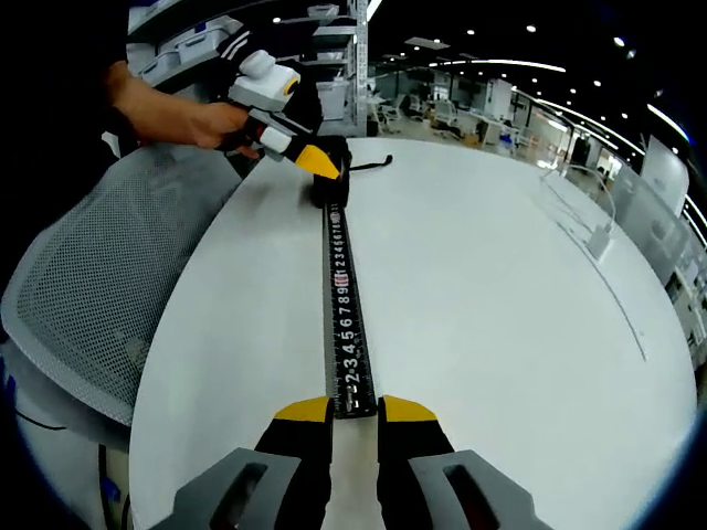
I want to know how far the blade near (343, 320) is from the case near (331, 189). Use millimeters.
178 mm.
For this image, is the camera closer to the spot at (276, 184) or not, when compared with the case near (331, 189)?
Nope.
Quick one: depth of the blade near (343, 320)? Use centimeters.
15.7 cm.
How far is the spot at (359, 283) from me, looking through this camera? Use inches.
7.8 in.
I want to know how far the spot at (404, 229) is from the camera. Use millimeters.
253 mm.
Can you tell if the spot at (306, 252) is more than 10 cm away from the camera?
Yep.
